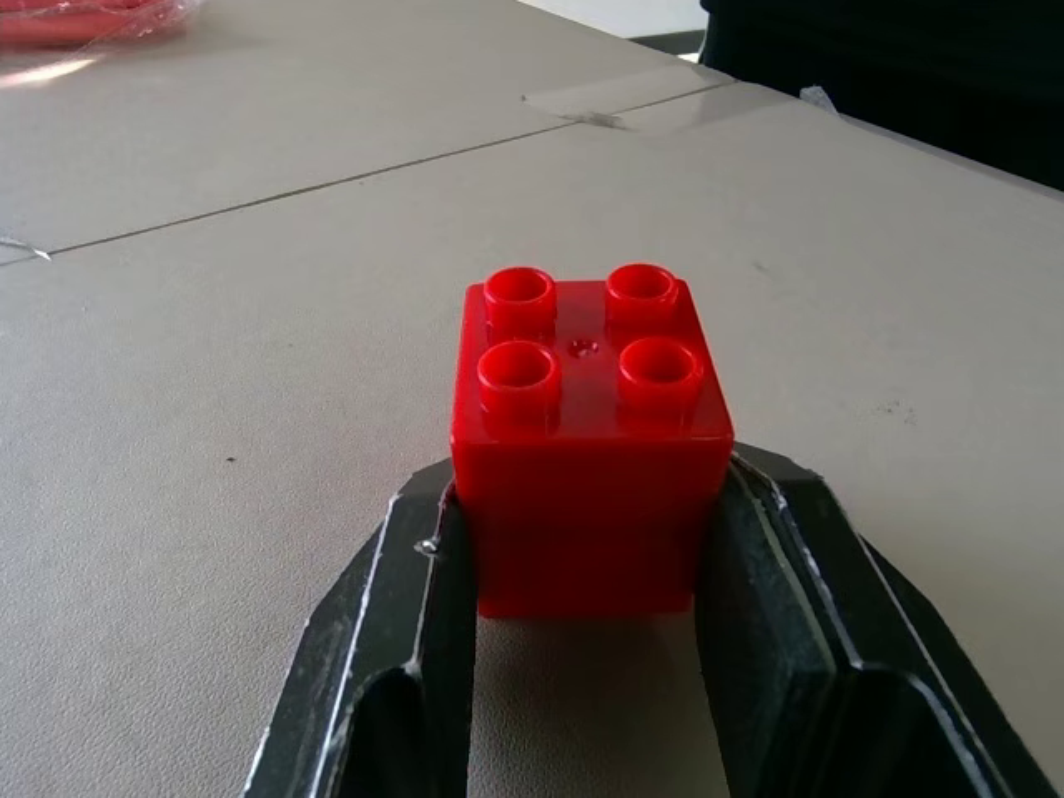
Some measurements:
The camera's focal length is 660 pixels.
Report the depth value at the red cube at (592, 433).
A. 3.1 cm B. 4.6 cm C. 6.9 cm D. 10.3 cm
C

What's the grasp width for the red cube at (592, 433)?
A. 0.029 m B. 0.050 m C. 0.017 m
A

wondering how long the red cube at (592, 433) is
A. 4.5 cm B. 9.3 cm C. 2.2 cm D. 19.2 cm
A

